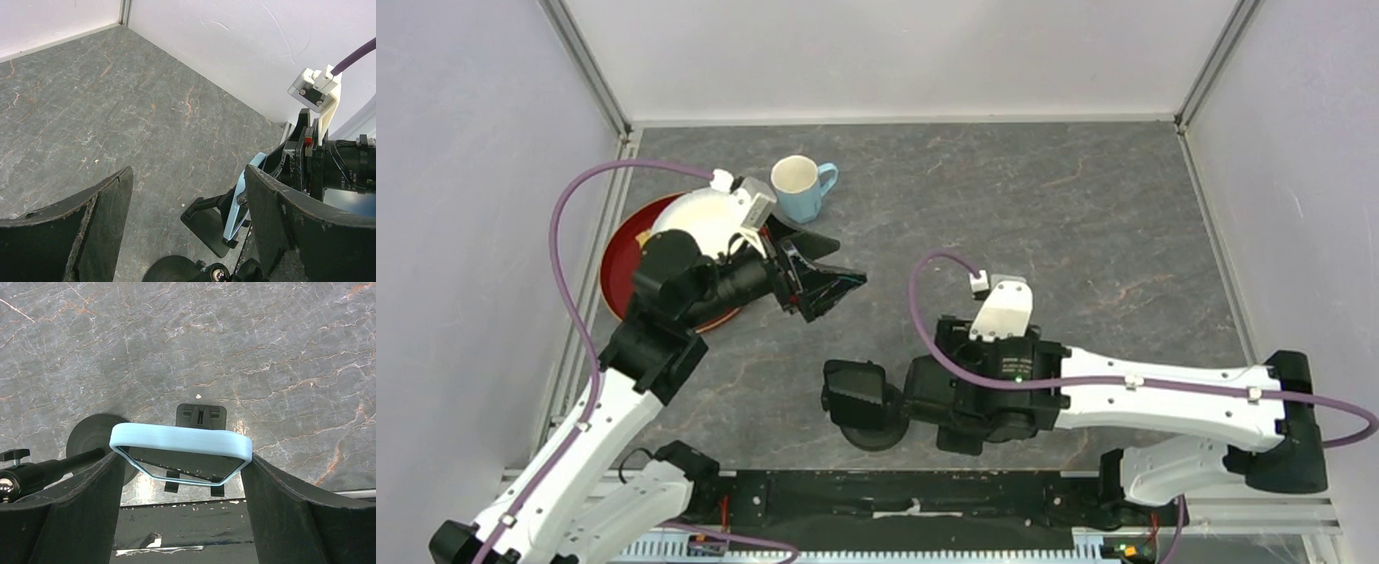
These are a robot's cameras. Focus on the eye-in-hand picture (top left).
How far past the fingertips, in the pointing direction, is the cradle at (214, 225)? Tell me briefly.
The approach depth from the fingertips to the cradle at (214, 225) is about 8.7 cm.
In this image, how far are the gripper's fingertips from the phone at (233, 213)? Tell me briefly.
Distance from the claw tips to the phone at (233, 213) is estimated at 20.9 cm.
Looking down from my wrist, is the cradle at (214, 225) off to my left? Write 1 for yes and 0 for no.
0
